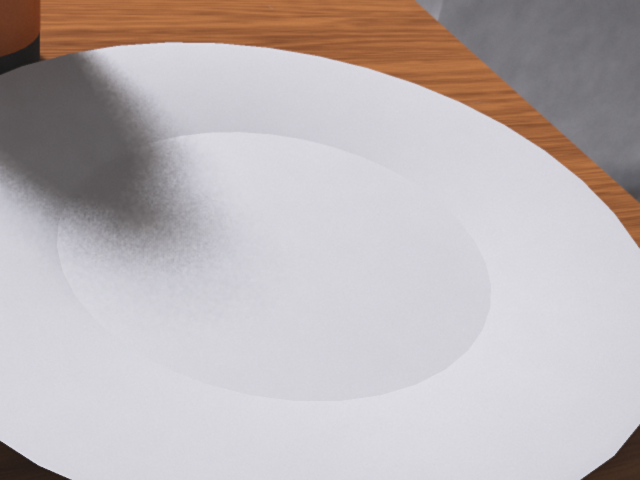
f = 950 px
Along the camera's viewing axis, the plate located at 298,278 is 11.1 inches out.
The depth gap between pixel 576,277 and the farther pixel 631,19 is 47.2 inches.
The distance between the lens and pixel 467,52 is 17.9 inches.
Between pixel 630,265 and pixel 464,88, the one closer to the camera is pixel 630,265.
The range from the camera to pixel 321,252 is 11.6 inches.
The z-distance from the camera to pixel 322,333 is 10.4 inches.
